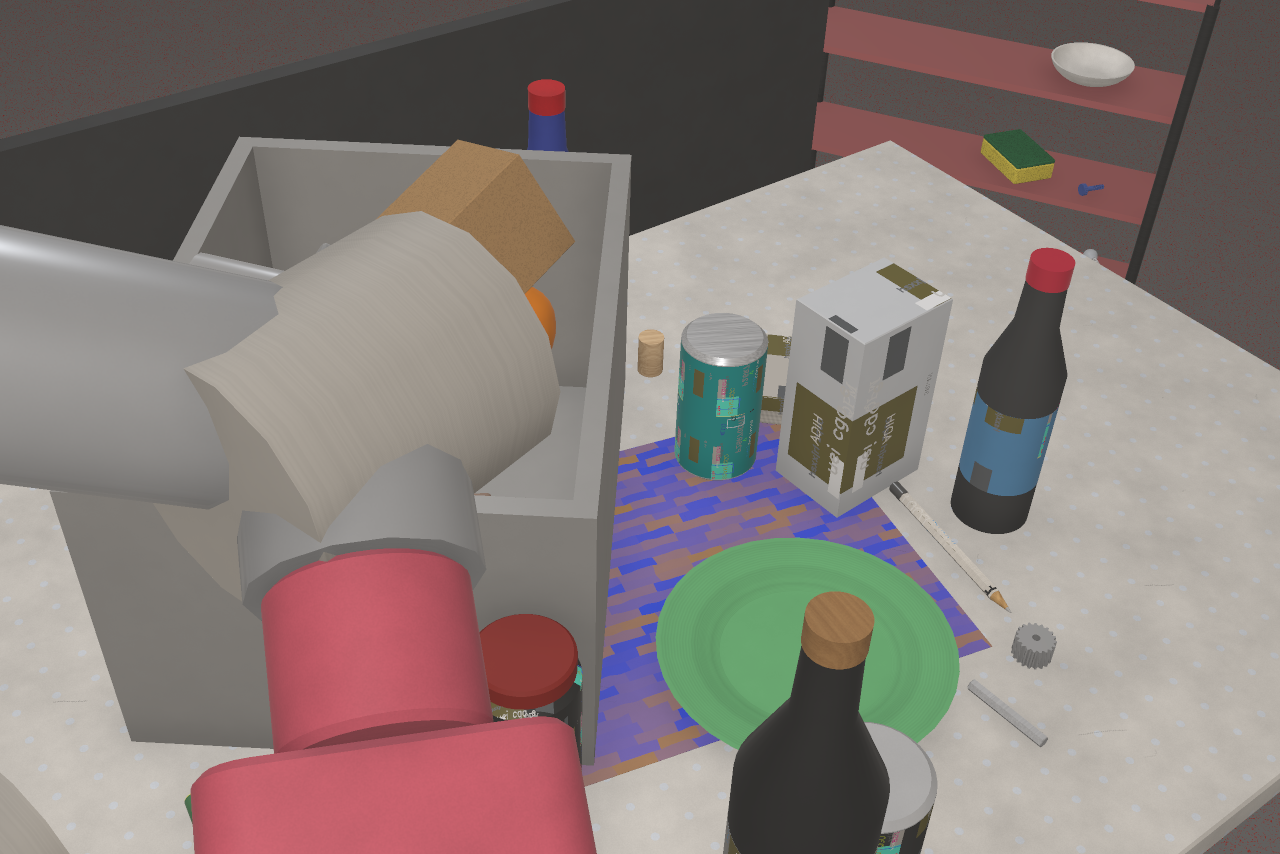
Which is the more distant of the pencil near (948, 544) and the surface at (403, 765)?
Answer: The pencil near (948, 544)
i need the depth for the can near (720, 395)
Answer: 106.1 cm
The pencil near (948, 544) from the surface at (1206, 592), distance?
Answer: 19.1 cm
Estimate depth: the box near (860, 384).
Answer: 100.9 cm
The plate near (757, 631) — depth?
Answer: 99.6 cm
